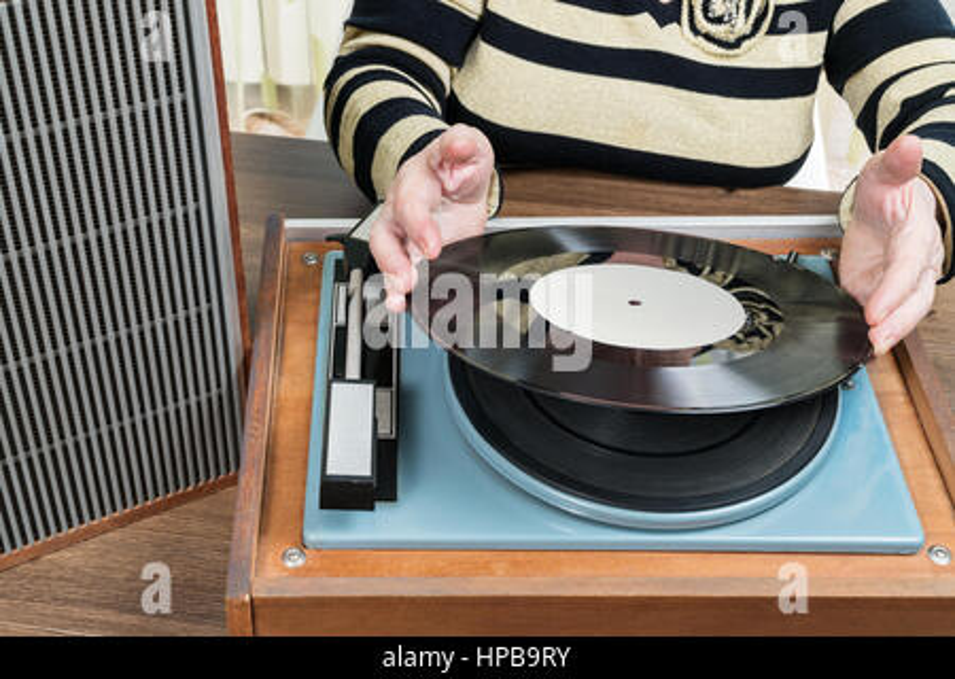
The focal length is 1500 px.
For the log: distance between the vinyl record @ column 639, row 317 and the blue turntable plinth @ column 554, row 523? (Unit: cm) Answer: Just about 12.2 cm.
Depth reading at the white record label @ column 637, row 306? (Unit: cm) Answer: That's 81.9 cm.
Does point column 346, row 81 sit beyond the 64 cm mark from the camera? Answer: Yes.
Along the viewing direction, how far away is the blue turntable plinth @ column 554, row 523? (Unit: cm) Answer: Estimated at 77.6 cm.
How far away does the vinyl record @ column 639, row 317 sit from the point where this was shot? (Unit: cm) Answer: Around 80.9 cm.
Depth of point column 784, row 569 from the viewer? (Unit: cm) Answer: 76.3 cm from the camera.
